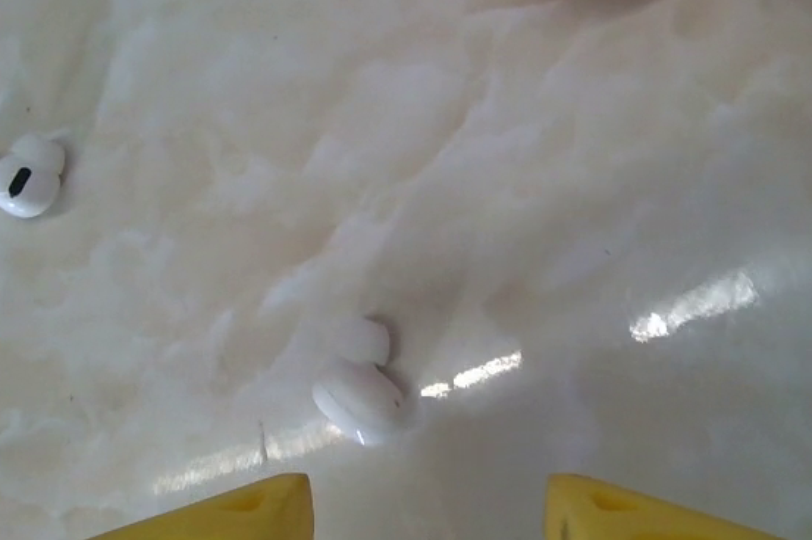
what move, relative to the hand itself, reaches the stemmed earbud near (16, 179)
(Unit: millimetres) left: 104 mm, then up: 33 mm, then forward: 74 mm
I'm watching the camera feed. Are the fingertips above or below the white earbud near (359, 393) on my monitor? below
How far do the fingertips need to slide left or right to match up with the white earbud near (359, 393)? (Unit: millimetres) left: 15 mm
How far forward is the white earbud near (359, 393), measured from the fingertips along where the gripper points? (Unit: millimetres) 38 mm
